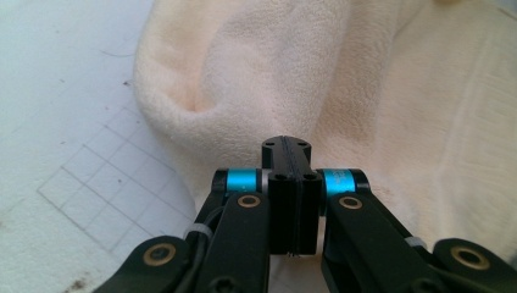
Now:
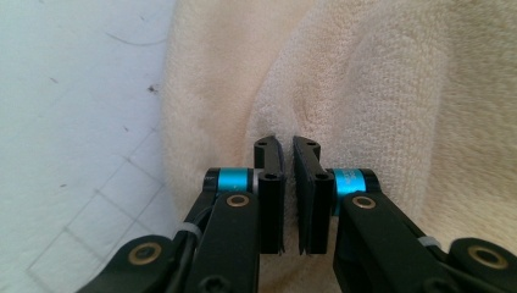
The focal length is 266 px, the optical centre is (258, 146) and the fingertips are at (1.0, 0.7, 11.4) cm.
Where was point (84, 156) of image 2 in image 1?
[77, 125]
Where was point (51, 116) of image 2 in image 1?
[58, 102]
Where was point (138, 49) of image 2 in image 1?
[119, 59]
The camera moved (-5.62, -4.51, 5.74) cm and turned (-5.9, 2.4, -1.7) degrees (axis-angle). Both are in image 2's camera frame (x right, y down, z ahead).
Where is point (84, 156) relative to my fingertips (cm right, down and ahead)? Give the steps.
Same point in image 1: (77, 125)
Lens distortion: small
Without the rotation = (77, 125) rotated by (5.9, -2.4, 1.7) degrees = (58, 90)
Disparity in y = 90 - 156 = -66 px
Pixels from centre = 90 - 146 = -56 px
Depth = (focal length · move down - pixels from centre · move ahead) / disparity = (266 · (-4.51) - (-56) · 5.74) / (-66) = (-1199.66 - (-321.44)) / (-66) = -878.22 / (-66) = 13.3 cm
Right of the camera = (x - centre x) · depth / focal length = (84 - 258) · 13.3 / 266 = -8.7 cm
Down from the camera = (y - centre y) · depth / focal length = (156 - 146) · 13.3 / 266 = 0.5 cm
From the fingertips = (right, down, depth) - fingertips = (-8.7, 0.5, 13.3) - (1.0, 0.7, 11.4) = (-9.7, -0.2, 1.9) cm
If I closed now, would that point be between the fingertips? no
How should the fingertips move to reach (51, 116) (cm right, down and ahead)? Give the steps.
Same point in image 1: (58, 102)
Lens distortion: small
Without the rotation = (58, 102) rotated by (5.9, -2.4, 1.7) degrees = (37, 65)
Disparity in y = 65 - 116 = -51 px
Pixels from centre = 65 - 146 = -81 px
Depth = (focal length · move down - pixels from centre · move ahead) / disparity = (266 · (-4.51) - (-81) · 5.74) / (-51) = (-1199.66 - (-464.94)) / (-51) = -734.72 / (-51) = 14.4 cm
Right of the camera ≈ -11.4 cm
Down from the camera ≈ -1.6 cm
From the fingertips = (right, down, depth) - fingertips = (-11.4, -1.6, 14.4) - (1.0, 0.7, 11.4) = (-12.4, -2.3, 3.0) cm
If I closed now, would that point be between the fingertips? no
